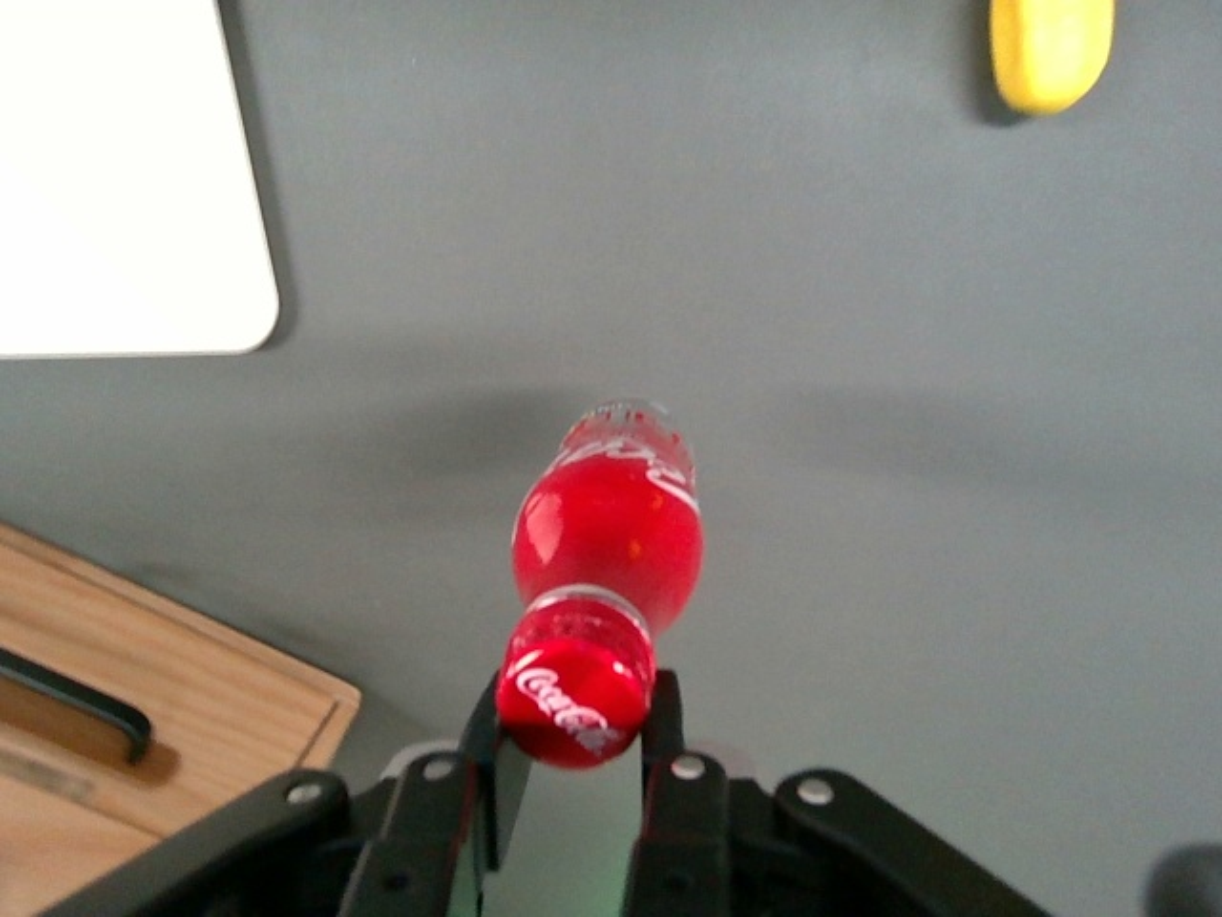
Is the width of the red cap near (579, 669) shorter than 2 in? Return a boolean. true
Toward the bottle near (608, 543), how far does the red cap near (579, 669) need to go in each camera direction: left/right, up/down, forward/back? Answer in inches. 0.2 to the right, 0.6 up, 1.8 forward
